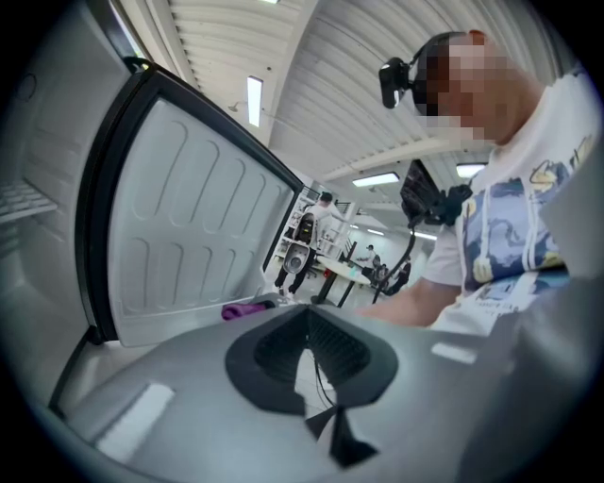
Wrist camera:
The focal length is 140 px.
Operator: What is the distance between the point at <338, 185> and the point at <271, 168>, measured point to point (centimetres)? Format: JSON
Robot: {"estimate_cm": 409.6}
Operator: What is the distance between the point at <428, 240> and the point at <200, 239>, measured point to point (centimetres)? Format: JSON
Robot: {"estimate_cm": 536.5}
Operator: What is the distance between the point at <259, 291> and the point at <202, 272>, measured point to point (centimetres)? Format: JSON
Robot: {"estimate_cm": 15.4}
